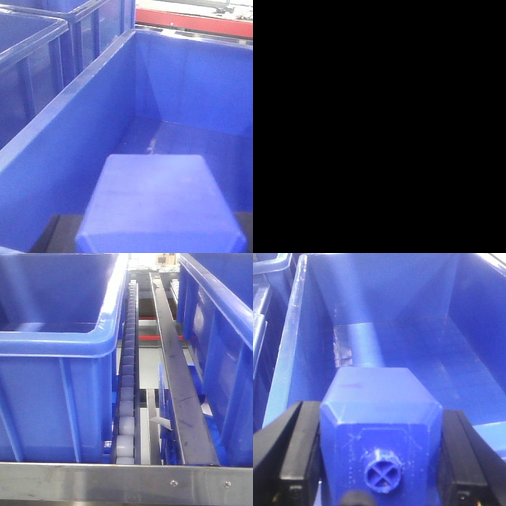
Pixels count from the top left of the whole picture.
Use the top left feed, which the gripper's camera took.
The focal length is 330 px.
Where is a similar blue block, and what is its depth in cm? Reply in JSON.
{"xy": [155, 204], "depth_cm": 8.7}
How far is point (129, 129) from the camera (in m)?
0.606
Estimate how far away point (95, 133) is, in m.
0.457
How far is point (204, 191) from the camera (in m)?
0.093
